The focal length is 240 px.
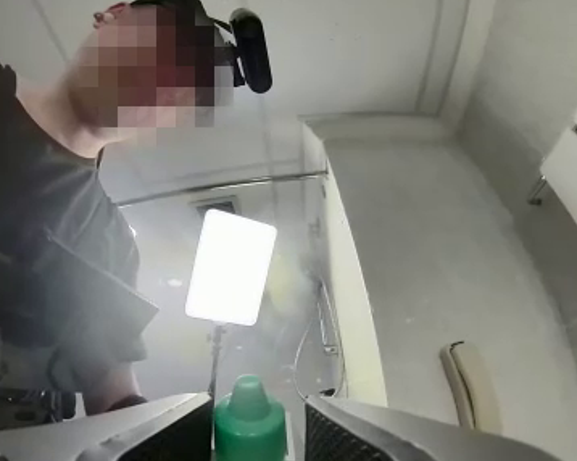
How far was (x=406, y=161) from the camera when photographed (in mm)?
845

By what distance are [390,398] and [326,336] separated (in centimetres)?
58.4

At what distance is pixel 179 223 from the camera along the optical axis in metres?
1.289

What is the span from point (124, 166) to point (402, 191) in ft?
3.696

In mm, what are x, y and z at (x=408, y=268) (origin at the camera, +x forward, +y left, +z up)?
(583, -303, -88)

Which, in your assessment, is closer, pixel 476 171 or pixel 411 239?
pixel 411 239

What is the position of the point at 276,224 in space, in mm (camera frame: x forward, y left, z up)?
(1368, 67, 33)

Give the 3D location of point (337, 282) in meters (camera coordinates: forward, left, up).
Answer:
(0.869, -0.181, -0.188)

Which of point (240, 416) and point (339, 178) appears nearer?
point (240, 416)

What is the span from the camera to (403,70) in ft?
2.604

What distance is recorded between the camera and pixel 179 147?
95.4 cm

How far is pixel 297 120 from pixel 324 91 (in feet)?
0.490

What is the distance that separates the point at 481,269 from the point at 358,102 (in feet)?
2.325

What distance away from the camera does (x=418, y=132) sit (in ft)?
3.100

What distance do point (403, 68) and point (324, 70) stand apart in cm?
28.9

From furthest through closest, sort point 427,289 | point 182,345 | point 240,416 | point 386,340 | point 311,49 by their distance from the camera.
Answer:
1. point 182,345
2. point 311,49
3. point 427,289
4. point 386,340
5. point 240,416

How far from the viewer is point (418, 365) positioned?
43.9 centimetres

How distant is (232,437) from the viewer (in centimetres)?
6.9

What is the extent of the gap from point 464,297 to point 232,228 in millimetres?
754

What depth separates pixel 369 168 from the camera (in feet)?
2.701

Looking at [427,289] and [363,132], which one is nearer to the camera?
[427,289]

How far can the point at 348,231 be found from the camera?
0.679 m

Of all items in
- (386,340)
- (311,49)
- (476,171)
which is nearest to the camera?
(386,340)
